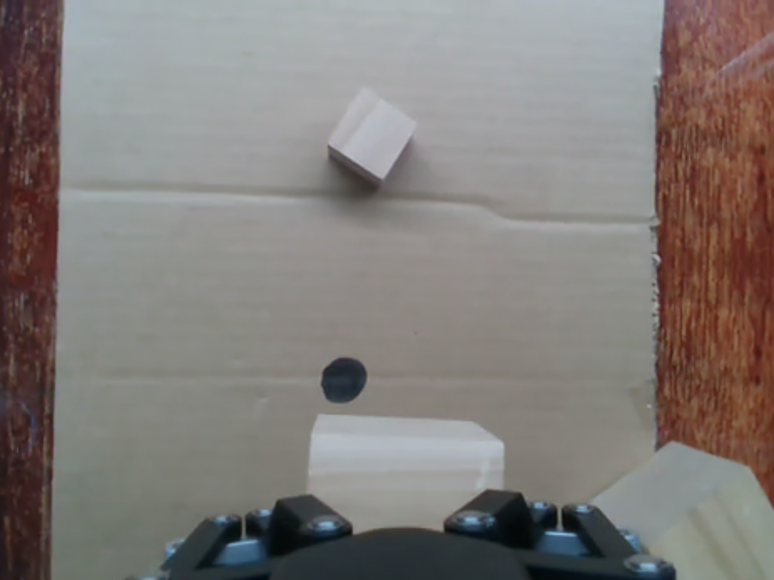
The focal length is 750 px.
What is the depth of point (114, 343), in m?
0.35
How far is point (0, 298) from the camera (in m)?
0.36
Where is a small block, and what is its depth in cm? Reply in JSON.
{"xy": [375, 131], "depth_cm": 33.4}
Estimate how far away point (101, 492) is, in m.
0.35
